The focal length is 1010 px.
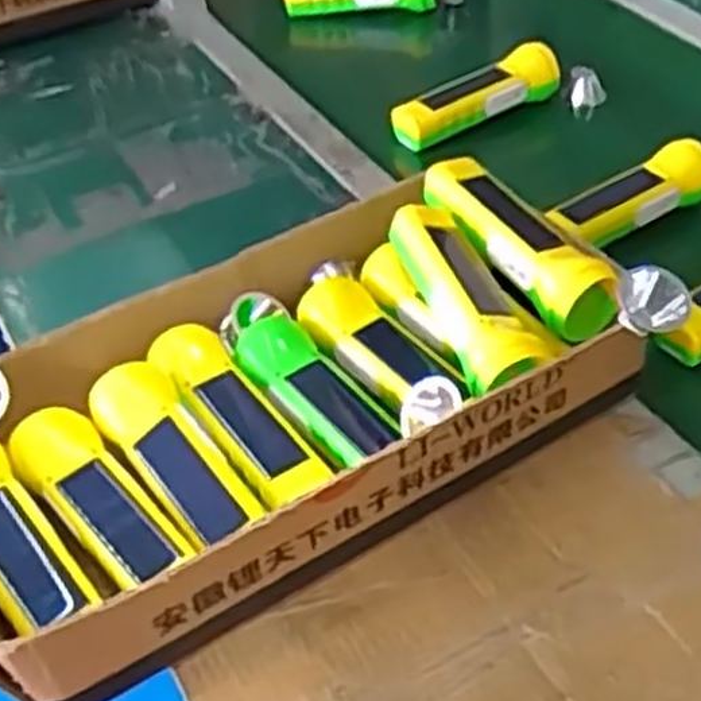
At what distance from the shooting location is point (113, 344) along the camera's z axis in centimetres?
65.5

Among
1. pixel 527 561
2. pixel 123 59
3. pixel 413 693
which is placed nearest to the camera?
pixel 413 693

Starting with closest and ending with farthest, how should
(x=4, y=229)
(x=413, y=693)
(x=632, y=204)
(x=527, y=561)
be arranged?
(x=413, y=693) → (x=527, y=561) → (x=632, y=204) → (x=4, y=229)

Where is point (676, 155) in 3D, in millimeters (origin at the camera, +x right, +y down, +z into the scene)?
(258, -154, 795)

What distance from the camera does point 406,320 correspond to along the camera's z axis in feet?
2.196

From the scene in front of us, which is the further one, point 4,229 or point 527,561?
point 4,229

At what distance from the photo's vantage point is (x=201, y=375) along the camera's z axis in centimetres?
64.1

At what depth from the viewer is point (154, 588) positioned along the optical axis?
487mm

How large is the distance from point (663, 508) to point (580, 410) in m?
0.084

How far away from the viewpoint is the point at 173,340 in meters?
0.655

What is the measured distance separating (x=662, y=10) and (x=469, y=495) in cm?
74.9

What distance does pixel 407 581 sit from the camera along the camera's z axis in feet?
1.846

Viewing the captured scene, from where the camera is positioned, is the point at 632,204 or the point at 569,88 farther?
the point at 569,88

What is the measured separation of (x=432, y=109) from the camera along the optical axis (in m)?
0.912

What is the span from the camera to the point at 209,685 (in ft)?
1.720

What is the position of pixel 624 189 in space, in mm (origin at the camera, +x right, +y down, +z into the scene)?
(219, -128, 801)

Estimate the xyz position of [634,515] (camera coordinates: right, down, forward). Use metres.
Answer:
(0.167, 0.097, 0.575)

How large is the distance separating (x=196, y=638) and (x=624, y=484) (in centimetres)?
26.6

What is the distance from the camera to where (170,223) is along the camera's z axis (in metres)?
0.888

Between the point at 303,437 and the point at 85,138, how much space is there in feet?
1.597

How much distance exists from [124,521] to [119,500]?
1.3cm

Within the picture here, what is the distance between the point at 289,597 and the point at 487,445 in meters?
0.142

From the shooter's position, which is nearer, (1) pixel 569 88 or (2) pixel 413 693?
(2) pixel 413 693
